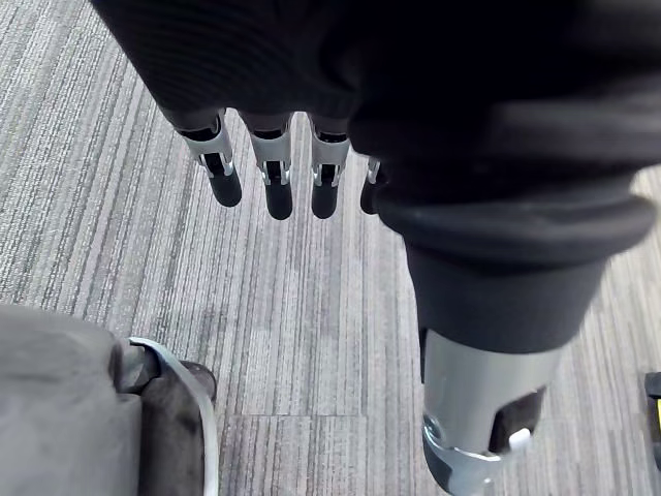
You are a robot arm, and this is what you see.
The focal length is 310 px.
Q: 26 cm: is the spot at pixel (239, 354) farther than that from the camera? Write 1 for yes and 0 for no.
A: 1
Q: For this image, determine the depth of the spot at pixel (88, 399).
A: I'd say 18.4 cm.
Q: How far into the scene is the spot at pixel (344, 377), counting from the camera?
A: It's roughly 44.7 cm from the lens.
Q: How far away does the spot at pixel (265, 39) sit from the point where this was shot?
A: Close to 5.6 cm.
